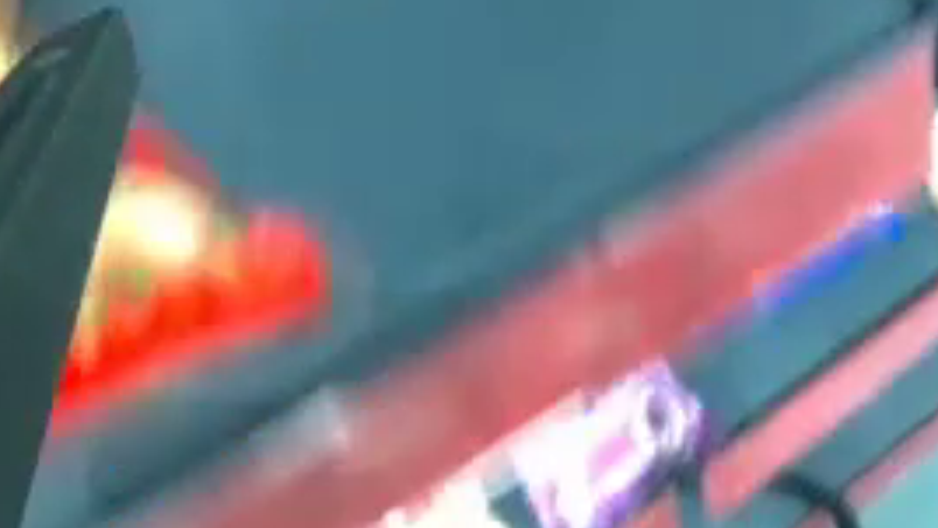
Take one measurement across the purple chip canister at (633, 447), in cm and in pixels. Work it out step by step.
Physical size ≈ 10.3 cm
Endpoints: (534, 501), (700, 411)
Apparent size = √((700 - 534)² + (501 - 411)²) = 189 px
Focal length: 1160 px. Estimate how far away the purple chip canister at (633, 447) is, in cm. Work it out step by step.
Depth = focal length · physical size / apparent size = 1160 · 10.3 / 189 = 63.2 cm
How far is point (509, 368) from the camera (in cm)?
25.3
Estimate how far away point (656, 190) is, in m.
0.262
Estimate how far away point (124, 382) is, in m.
0.229
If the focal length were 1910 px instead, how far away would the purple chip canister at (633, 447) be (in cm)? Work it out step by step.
Depth = focal length · physical size / apparent size = 1910 · 10.3 / 189 = 104.1 cm
